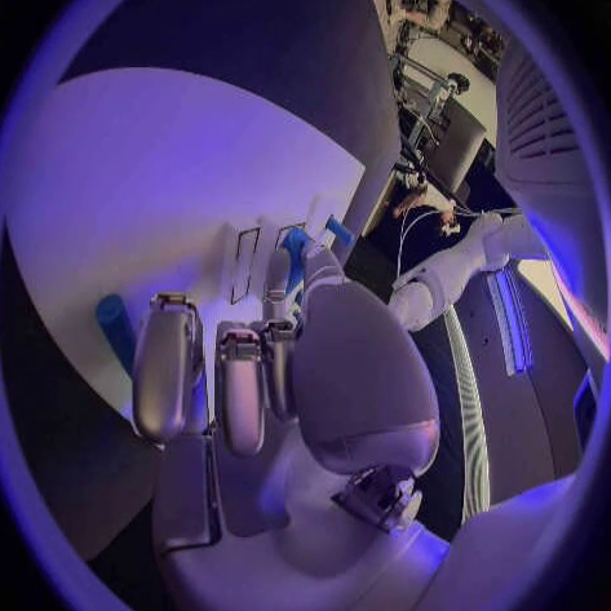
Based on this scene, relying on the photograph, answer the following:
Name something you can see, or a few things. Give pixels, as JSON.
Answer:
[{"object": "board", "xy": [150, 189]}]

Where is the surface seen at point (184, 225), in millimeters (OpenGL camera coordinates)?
(-65, 34, -76)

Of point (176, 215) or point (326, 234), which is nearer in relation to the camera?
point (176, 215)

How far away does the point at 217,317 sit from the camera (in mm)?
147

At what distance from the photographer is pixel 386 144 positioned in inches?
12.02

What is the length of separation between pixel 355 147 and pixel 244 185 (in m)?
0.186

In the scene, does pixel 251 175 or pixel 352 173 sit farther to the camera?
pixel 352 173

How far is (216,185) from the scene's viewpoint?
80 millimetres

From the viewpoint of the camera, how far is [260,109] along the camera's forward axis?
0.072 metres

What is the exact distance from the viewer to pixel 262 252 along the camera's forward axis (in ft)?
0.440

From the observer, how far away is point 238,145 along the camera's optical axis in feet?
0.252

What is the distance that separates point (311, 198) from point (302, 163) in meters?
0.047

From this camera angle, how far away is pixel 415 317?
1.073 ft

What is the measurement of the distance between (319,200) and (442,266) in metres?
0.328

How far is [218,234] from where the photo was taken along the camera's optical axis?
10.1 centimetres

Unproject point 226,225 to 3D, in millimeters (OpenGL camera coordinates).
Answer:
(-52, 42, -103)

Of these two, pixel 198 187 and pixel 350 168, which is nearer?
pixel 198 187

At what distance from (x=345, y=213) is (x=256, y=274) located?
0.808ft
